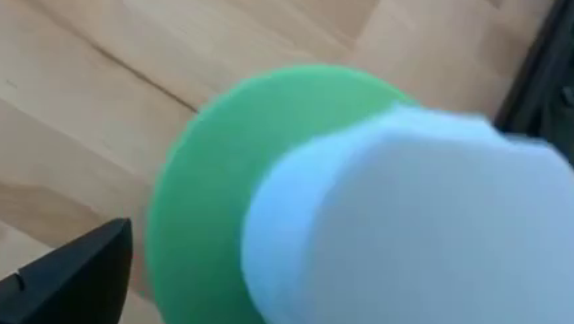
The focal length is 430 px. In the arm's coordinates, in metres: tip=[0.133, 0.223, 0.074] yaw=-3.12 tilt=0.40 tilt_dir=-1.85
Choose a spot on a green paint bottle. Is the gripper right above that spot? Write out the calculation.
Green paint bottle: pixel (218, 182)
Going straight down, the gripper lands at: (228, 209)
Gap right in the picture ≈ -0.018 m
Gap up in the picture ≈ 0.014 m
Picture right, in the arm's axes = (cos(yaw), sin(yaw)) = (cos(-3.12), sin(-3.12)) = (-1.000, -0.022)
Picture up, in the arm's axes = (-sin(yaw), cos(yaw)) = (0.022, -1.000)
Move = gap right × picture right + gap up × picture up = -0.018 × (-1.000, -0.022) + 0.014 × (0.022, -1.000) = (0.018, -0.014) m
Goal = tip + move = (0.133, 0.223) + (0.018, -0.014) = (0.151, 0.209) m
Distance to move = √(0.018² + (-0.014)²) = 0.023 m
Lined up (within 0.02 m)? 0.023 ≥ 0.02, so no
